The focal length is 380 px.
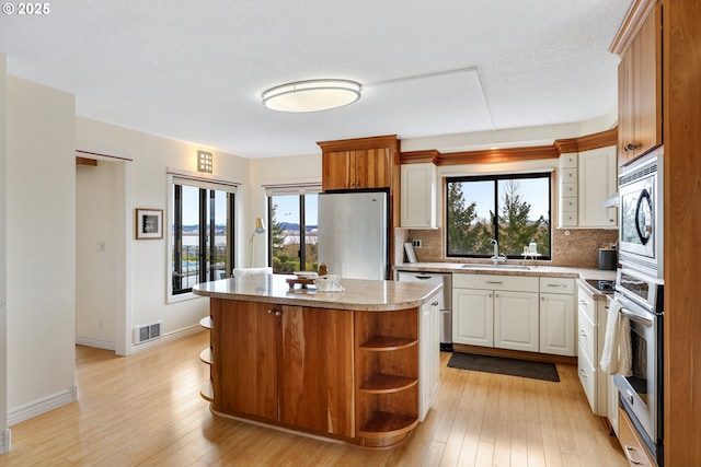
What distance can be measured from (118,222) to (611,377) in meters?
4.70

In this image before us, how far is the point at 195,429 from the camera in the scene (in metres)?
2.62

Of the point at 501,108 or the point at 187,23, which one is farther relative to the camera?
the point at 501,108

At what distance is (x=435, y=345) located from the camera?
9.43 feet

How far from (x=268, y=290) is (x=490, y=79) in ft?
7.37

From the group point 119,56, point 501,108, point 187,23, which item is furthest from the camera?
point 501,108

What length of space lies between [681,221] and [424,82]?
74.1 inches

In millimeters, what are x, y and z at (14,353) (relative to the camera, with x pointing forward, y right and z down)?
(2768, -2421, 869)

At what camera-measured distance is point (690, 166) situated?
1568mm

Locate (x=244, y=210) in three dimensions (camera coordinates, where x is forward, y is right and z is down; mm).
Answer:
(5934, -1634, -356)

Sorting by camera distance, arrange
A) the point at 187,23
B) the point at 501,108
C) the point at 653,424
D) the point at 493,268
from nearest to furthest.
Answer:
the point at 653,424 < the point at 187,23 < the point at 501,108 < the point at 493,268

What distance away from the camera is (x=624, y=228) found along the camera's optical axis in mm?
2150

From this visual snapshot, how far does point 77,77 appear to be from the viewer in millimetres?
2787

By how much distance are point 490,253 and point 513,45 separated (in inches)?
117

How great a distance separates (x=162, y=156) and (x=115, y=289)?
5.30 ft

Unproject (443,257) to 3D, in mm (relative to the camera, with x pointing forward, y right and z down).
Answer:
(4973, 1199, 312)

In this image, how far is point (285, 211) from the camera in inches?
235

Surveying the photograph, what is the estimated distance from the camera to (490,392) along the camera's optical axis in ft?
10.6

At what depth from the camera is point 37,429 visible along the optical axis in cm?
265

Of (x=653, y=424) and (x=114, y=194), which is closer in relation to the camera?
(x=653, y=424)

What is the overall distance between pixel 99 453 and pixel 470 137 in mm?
4354

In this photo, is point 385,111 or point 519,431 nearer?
point 519,431

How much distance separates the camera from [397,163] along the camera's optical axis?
15.3 ft
